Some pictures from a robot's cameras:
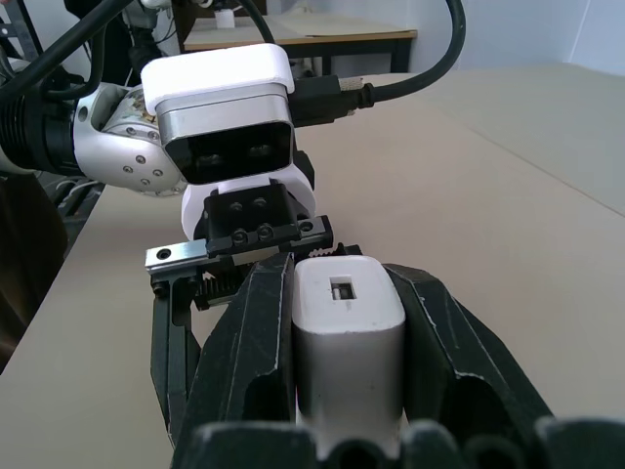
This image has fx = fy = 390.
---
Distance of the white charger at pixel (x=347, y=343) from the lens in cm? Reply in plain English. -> It's about 7.1 cm away.
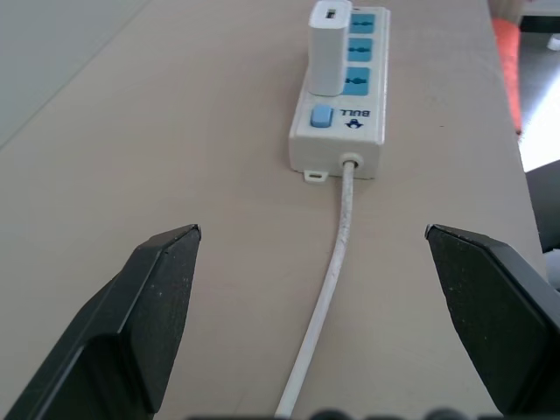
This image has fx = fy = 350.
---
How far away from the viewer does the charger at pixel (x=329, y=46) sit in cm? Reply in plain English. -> I'd estimate 19.8 cm.
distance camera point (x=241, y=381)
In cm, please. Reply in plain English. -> That's 16.1 cm.
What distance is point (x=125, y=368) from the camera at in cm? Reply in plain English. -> The camera is 6.2 cm from point (x=125, y=368).
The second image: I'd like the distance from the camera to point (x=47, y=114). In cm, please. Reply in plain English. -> About 29.8 cm from the camera.
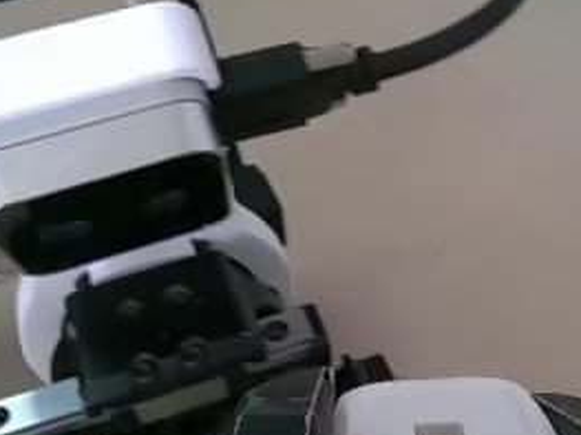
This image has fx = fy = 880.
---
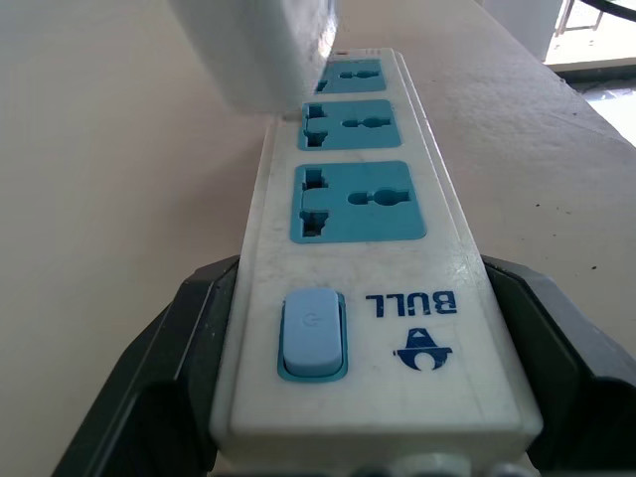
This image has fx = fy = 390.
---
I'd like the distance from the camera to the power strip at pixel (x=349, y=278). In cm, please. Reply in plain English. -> 8.3 cm.
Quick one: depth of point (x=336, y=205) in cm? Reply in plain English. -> Around 10.1 cm.
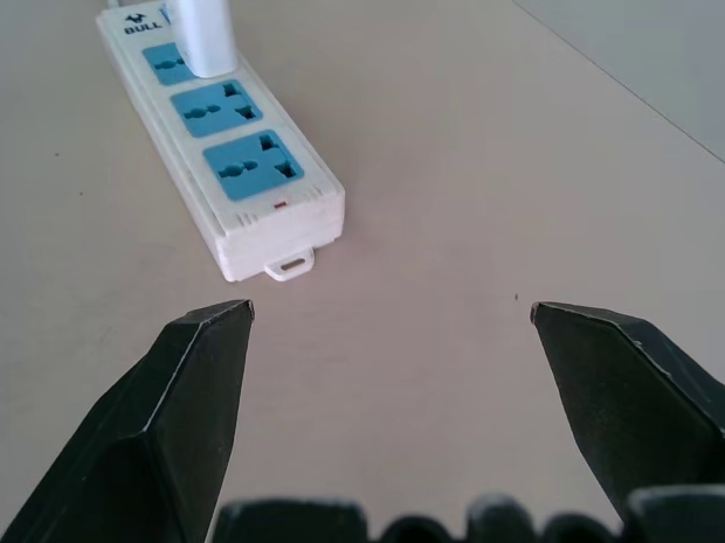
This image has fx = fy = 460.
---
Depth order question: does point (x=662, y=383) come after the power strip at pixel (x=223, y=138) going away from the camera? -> no
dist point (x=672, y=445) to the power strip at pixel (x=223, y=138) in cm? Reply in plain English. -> Roughly 20.0 cm.
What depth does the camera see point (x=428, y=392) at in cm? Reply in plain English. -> It's 19.4 cm away.
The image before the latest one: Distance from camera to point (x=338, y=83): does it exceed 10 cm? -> yes
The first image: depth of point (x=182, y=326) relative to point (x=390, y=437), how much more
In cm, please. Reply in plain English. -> 6.4 cm behind.
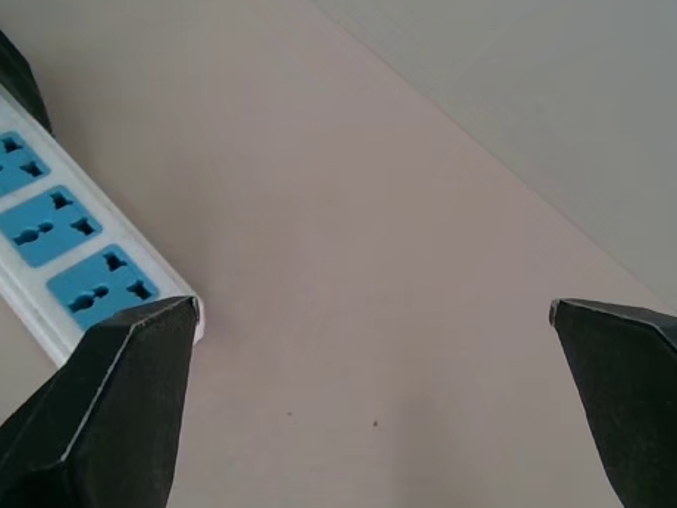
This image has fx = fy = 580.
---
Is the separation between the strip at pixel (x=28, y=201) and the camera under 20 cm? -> no
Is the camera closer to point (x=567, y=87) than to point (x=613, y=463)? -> no
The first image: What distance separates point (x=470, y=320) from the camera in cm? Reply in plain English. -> Looks like 6.7 cm.
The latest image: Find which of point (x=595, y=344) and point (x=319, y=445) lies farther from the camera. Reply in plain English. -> Probably point (x=319, y=445).
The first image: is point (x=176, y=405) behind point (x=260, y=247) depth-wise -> no
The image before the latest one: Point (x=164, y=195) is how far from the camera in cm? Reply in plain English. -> Close to 23.9 cm.
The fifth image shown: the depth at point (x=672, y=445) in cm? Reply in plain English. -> I'd say 6.3 cm.
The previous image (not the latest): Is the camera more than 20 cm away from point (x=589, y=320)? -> no
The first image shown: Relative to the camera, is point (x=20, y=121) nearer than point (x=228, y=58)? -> no
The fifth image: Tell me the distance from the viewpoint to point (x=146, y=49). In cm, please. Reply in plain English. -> Depth: 24.0 cm.
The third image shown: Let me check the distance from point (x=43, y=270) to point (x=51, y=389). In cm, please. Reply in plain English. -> 2.6 cm or so.
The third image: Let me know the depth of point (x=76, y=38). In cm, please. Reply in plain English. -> 15.3 cm or so.
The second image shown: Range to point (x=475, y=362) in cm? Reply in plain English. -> Its depth is about 7.8 cm.
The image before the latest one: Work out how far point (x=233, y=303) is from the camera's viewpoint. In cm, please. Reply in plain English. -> Estimated at 10.0 cm.
